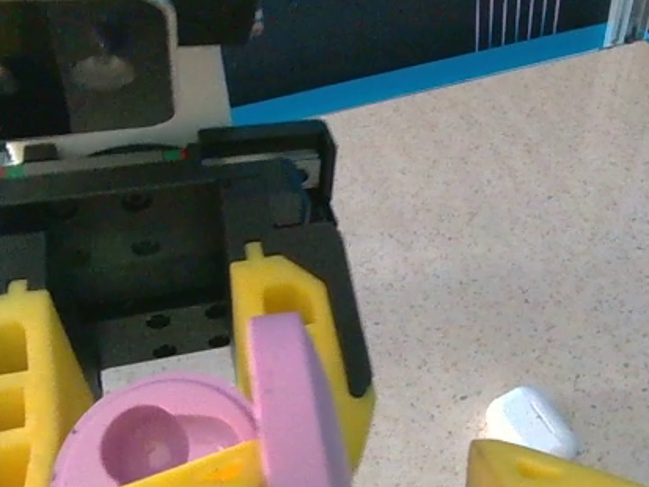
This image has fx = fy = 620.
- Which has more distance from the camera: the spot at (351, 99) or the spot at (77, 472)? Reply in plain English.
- The spot at (351, 99) is more distant.
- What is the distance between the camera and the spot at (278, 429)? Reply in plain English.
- 3.2 in or so.
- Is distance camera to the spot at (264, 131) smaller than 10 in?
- Yes
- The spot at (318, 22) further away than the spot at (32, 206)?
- Yes
